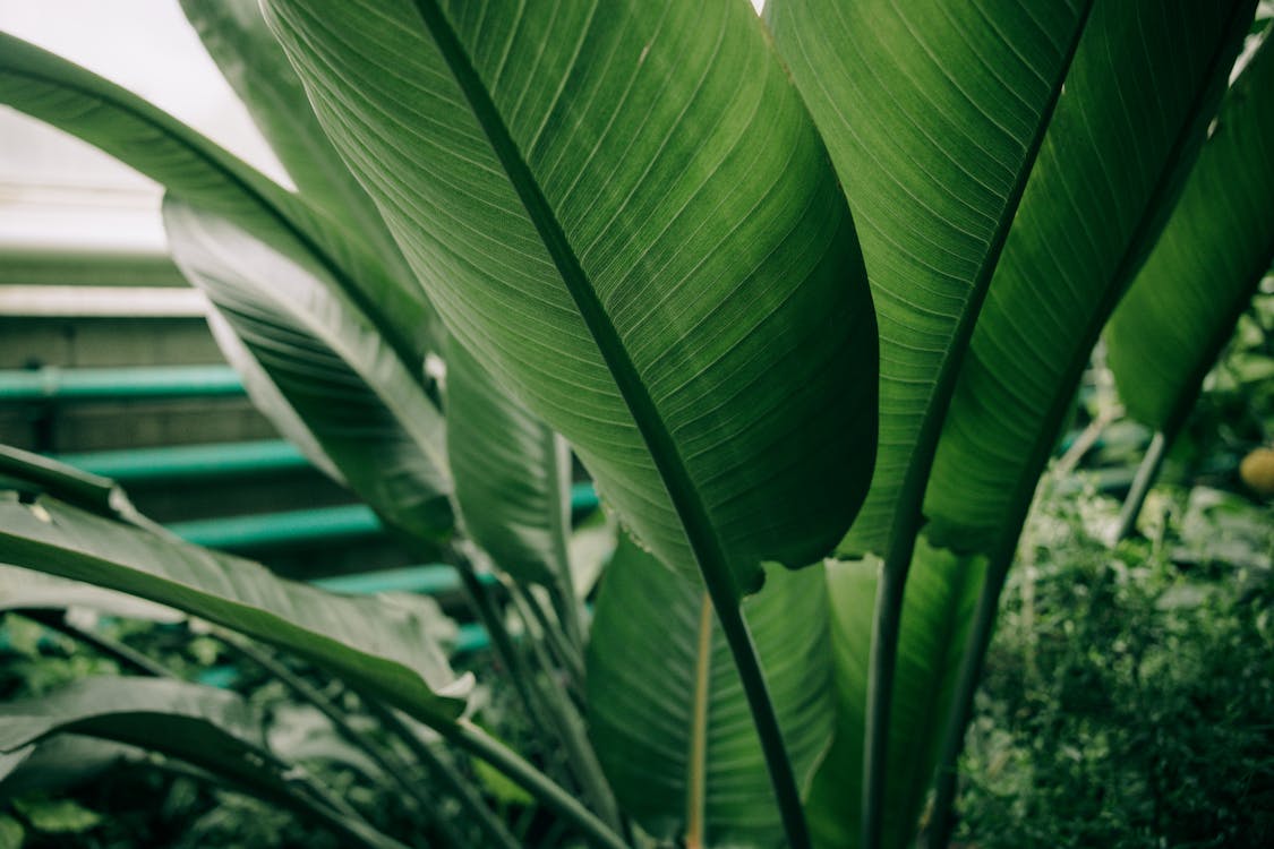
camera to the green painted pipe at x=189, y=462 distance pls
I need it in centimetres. 161.9 cm
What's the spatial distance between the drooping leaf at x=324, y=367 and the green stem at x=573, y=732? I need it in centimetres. 48.8 cm
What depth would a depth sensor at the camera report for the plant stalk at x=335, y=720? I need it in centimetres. 106.8 cm
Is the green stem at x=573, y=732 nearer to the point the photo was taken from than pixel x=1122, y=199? no
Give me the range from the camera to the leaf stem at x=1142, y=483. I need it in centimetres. 113.0 cm
